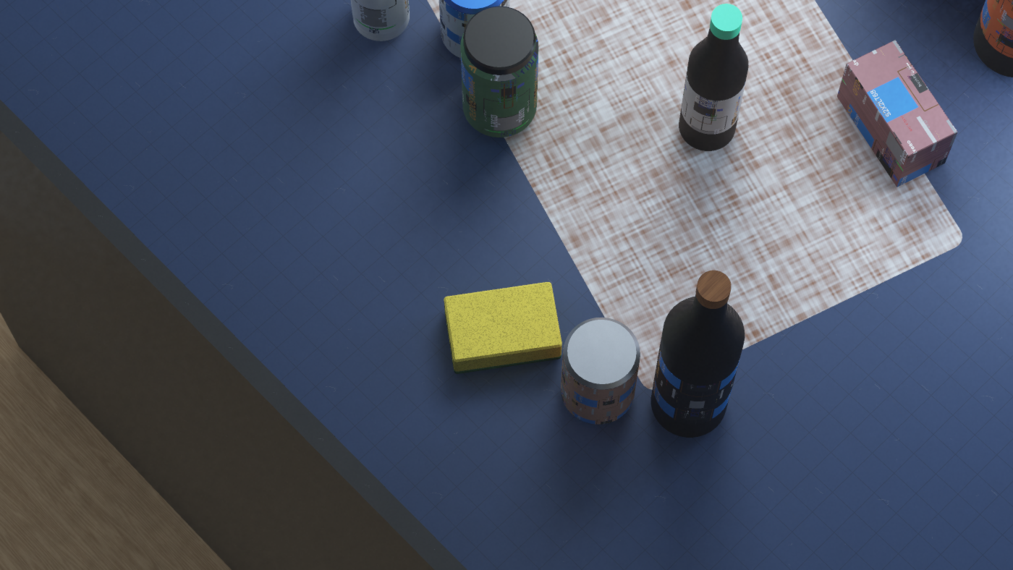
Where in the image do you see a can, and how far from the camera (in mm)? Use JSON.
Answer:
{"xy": [599, 370], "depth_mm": 2189}

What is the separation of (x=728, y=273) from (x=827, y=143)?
183 millimetres

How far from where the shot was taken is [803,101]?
242.2 centimetres

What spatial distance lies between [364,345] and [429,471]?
0.491 feet

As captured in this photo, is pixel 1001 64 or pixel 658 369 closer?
pixel 658 369

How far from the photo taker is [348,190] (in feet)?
7.816

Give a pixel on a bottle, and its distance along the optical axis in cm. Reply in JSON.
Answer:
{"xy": [715, 83], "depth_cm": 226.6}

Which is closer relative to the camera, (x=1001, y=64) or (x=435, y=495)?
(x=435, y=495)

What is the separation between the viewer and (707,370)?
2.105m

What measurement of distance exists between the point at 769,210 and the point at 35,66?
31.07 inches

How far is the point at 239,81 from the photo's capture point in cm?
243.1

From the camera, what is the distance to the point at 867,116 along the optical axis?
236.7 centimetres

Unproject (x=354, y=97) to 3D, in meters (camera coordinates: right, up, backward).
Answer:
(-0.160, 0.198, -2.424)

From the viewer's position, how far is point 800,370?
7.566 ft

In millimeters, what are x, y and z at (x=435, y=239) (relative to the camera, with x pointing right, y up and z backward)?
(-73, 47, -2361)

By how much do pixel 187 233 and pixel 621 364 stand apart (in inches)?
19.22

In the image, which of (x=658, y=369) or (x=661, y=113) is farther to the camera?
(x=661, y=113)

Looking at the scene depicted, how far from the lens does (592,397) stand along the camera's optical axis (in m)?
2.209

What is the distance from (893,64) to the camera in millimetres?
2355
